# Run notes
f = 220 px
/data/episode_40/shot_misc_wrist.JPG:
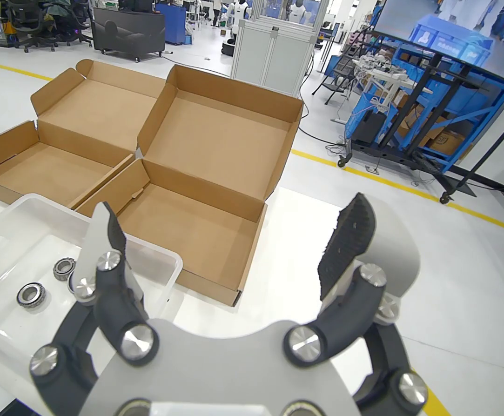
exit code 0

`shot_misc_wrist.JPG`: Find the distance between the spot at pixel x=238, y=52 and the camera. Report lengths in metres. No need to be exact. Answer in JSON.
{"answer_m": 2.5}

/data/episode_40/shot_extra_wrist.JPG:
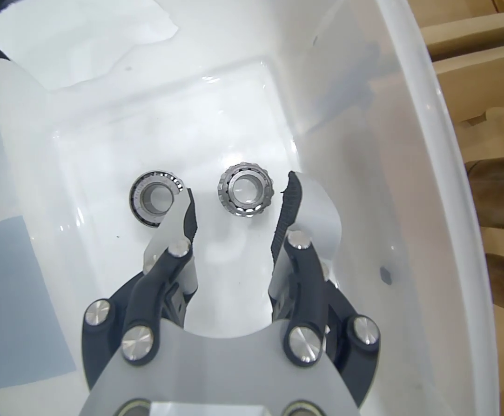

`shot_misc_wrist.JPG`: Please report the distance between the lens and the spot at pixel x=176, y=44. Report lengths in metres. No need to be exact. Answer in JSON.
{"answer_m": 4.0}

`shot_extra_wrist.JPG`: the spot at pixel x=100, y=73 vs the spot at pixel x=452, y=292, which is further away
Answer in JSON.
{"answer": "spot at pixel x=100, y=73"}

